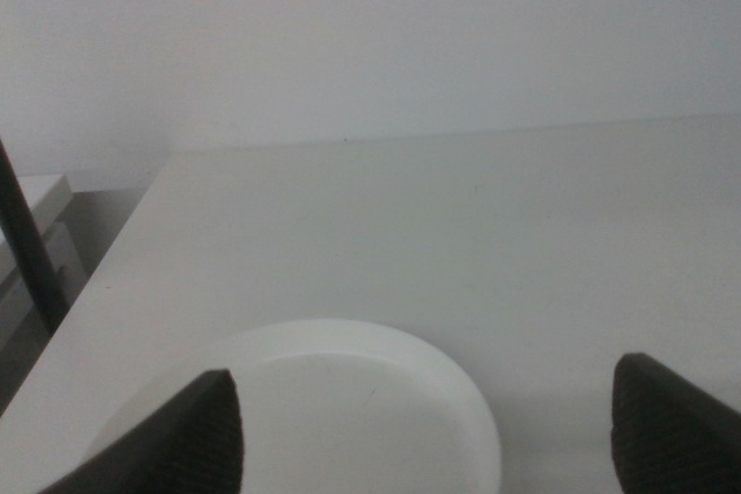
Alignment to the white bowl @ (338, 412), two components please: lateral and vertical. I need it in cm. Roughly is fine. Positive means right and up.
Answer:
(-4, -12)
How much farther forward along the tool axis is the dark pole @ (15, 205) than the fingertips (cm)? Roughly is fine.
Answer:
27
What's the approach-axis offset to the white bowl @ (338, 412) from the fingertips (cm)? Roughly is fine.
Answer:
16
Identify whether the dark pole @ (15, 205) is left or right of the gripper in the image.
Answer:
left
